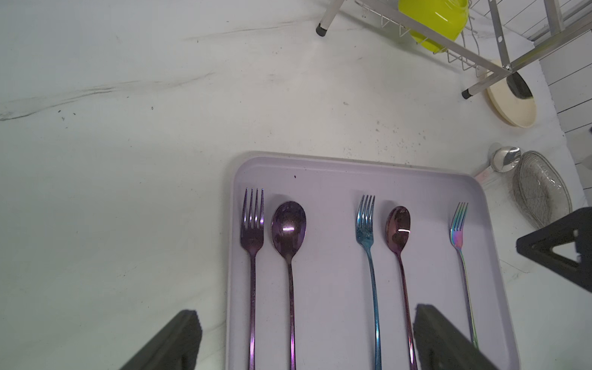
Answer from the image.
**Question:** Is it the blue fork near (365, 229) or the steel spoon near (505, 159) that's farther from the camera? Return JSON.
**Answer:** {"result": "steel spoon"}

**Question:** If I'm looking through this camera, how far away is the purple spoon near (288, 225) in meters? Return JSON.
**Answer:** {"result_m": 0.263}

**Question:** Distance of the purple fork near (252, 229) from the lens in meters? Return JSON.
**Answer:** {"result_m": 0.259}

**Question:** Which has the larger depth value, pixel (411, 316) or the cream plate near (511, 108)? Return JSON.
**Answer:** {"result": "cream plate near (511, 108)"}

